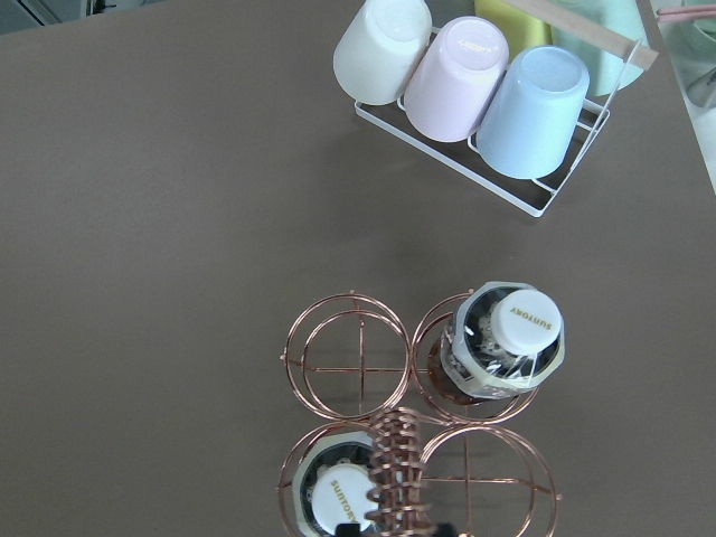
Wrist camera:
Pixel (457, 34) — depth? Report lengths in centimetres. 38.9 centimetres
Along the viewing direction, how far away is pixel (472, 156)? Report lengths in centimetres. 53.5 centimetres
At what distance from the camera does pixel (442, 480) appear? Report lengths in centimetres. 45.4 centimetres
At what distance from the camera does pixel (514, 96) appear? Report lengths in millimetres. 389 millimetres
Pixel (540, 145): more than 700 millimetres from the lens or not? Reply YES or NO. NO
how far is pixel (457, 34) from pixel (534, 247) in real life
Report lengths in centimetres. 21.5 centimetres
